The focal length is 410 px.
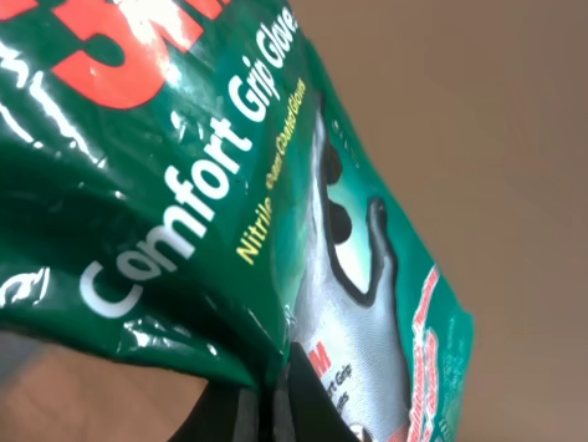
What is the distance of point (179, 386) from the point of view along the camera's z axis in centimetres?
62.0

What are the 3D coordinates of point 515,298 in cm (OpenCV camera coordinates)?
(24.3, 8.5, 46.0)

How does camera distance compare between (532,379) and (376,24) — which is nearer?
(376,24)

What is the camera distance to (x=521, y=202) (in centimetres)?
42.1

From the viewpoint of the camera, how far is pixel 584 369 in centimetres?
45.8

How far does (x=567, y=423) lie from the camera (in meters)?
0.49

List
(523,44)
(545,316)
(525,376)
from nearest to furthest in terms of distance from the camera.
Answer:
(523,44) < (545,316) < (525,376)

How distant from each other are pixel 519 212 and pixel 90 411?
0.55 m

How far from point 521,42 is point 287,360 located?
403 millimetres

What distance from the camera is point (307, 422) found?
0.06 m

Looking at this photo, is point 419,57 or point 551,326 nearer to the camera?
point 419,57

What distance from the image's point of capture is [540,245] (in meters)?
0.43

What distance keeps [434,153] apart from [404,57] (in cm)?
10.4

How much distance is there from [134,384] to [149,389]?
29mm

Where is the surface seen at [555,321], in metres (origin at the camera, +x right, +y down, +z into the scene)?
(0.281, 0.109, 0.452)

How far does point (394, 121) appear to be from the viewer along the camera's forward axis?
44.5 cm

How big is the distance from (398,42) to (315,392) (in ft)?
1.37

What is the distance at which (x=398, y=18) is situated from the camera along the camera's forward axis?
0.41m

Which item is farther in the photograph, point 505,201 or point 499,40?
point 505,201

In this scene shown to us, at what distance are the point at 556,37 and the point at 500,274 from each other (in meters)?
0.24

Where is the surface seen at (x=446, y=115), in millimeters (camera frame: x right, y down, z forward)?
(155, -108, 421)

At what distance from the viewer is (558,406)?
0.49 meters

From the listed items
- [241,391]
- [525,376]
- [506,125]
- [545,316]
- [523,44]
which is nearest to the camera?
[241,391]
